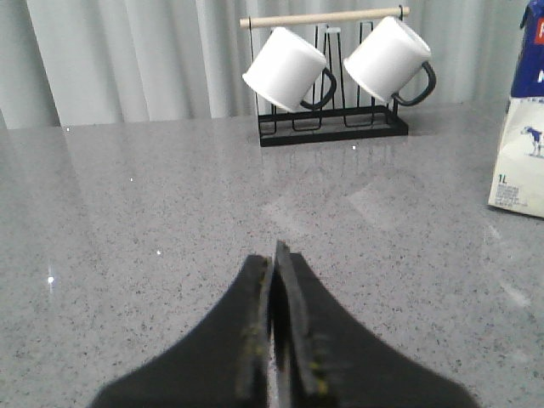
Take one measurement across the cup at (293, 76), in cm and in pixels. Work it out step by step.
Physical size ≈ 9.0 cm
Edges: (274, 104), (314, 46)
Size in the image = √((314 − 274)² + (104 − 46)²) = 70 px
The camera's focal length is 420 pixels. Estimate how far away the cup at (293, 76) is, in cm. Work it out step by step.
Depth = focal length × physical size ÷ size in the image = 420 × 9.0 ÷ 70 = 54.0 cm
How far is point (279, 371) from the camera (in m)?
0.102
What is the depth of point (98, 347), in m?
0.288
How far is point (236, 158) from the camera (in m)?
0.594
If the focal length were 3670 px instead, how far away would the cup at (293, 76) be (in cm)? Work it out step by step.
Depth = focal length × physical size ÷ size in the image = 3670 × 9.0 ÷ 70 = 471.9 cm
